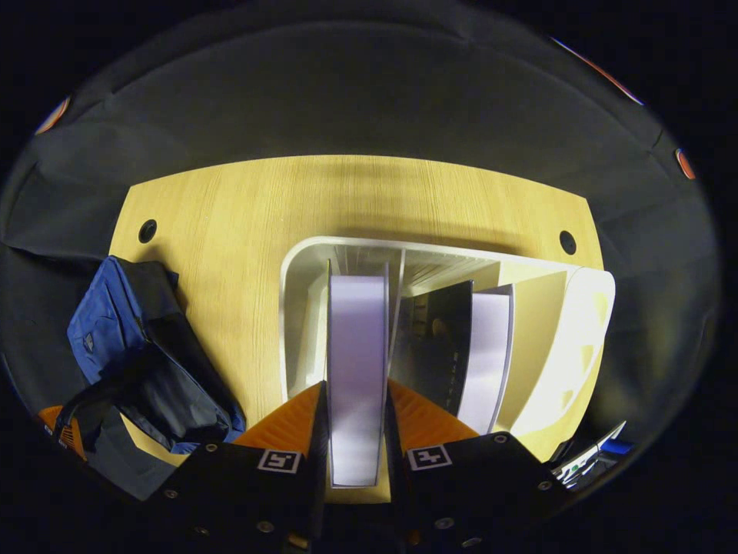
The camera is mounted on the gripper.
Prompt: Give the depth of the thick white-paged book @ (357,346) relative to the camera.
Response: 12.7 centimeters from the camera.

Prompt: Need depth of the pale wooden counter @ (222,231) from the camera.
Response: Somewhere near 35.4 centimeters.

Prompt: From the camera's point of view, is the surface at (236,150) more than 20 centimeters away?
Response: Yes

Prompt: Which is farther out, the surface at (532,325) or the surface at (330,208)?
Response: Looks like the surface at (330,208).

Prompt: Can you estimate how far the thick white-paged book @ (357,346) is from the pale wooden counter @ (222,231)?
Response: Estimated: 35.2 centimeters.

